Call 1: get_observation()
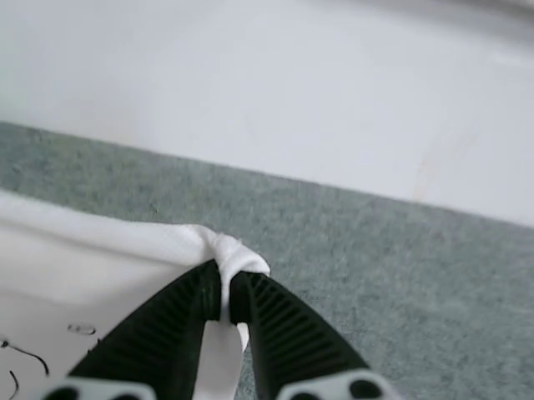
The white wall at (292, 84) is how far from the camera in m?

about 0.361 m

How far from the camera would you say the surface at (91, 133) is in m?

about 0.441 m

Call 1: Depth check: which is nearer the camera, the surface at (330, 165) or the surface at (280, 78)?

the surface at (280, 78)

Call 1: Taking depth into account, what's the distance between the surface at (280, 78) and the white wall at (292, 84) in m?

about 0.012 m

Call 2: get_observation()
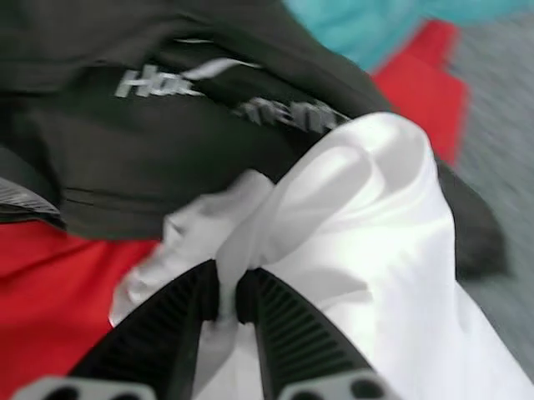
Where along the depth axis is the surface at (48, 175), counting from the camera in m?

about 0.185 m

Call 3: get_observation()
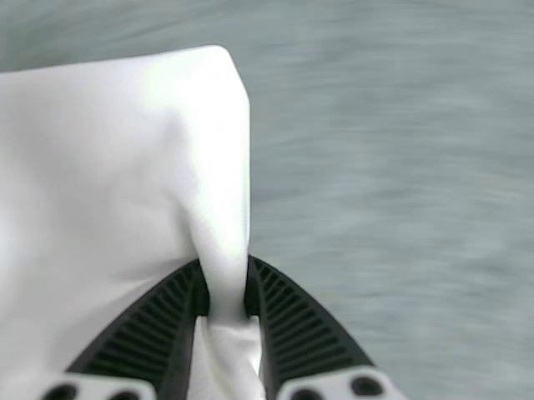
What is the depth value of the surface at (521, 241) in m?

about 0.142 m

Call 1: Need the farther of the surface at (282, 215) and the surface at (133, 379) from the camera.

the surface at (282, 215)

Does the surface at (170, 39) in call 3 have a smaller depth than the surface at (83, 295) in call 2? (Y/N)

Y

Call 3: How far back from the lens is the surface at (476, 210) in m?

about 0.144 m

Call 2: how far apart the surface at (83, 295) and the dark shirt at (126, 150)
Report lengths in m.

about 0.077 m

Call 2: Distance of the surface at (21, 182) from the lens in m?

about 0.161 m

